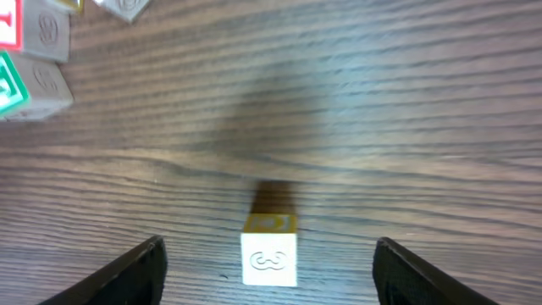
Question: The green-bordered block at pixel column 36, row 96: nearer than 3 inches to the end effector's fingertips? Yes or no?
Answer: No

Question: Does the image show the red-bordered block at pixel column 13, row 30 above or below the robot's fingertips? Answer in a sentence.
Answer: In the image, the red-bordered block at pixel column 13, row 30 is above the robot's fingertips.

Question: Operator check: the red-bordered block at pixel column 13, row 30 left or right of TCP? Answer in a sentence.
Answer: With respect to the fingers, the red-bordered block at pixel column 13, row 30 is located on the left.

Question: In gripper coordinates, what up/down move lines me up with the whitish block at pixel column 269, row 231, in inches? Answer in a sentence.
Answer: The TCP, moving up or down in gripper coordinates to center on the whitish block at pixel column 269, row 231, needs to go 1.1 inches down.

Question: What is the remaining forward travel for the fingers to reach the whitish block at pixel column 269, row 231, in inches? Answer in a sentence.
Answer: In the gripper's forward direction, the gap from the tips to the whitish block at pixel column 269, row 231 measures 1.7 inches.

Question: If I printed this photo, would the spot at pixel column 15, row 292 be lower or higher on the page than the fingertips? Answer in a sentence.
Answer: The spot at pixel column 15, row 292 is lower in the photo.

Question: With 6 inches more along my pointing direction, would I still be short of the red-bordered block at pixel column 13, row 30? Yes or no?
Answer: No

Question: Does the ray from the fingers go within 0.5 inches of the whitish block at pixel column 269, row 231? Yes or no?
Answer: No

